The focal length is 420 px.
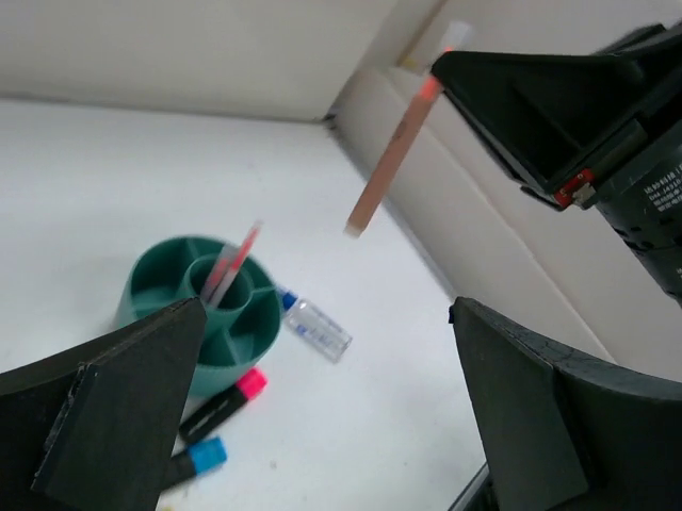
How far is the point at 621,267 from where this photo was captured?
2.243ft

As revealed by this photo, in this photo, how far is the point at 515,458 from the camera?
0.096 metres

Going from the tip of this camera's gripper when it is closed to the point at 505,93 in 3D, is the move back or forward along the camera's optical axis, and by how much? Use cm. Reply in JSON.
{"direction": "forward", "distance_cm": 5.2}

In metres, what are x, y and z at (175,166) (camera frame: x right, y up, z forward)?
(-0.246, 0.138, 0.604)

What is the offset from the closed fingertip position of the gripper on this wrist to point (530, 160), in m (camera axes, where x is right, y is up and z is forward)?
(0.099, 0.067, 0.058)

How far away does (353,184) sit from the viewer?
0.848 m

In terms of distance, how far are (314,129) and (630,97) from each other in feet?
2.506

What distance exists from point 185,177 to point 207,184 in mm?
31

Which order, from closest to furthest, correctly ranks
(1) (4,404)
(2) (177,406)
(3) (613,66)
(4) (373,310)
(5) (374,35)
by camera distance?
(1) (4,404)
(2) (177,406)
(3) (613,66)
(4) (373,310)
(5) (374,35)

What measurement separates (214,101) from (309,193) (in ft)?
0.754

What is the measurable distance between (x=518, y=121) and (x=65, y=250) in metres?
0.454

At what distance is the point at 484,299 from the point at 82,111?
745mm

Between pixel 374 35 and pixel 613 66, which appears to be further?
pixel 374 35

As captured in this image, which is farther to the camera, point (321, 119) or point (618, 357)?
point (321, 119)

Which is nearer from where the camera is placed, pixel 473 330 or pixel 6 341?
pixel 473 330

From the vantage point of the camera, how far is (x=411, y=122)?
21.4 centimetres

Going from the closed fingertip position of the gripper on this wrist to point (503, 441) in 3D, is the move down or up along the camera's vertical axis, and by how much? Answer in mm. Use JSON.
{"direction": "down", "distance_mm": 29}

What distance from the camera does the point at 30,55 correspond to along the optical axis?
51.1 cm

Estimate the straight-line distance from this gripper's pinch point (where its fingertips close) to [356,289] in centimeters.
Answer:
51.2

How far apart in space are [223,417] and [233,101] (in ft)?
1.856

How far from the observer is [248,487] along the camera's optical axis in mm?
401

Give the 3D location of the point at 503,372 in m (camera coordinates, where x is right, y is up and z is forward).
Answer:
(0.040, -0.028, 0.104)

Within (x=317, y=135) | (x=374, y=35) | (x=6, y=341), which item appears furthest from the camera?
(x=317, y=135)

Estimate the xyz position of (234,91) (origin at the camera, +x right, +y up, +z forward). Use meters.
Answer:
(-0.193, 0.302, 0.733)

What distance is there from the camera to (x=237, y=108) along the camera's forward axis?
770 mm

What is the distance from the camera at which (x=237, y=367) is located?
1.192ft

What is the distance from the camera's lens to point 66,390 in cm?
7.7
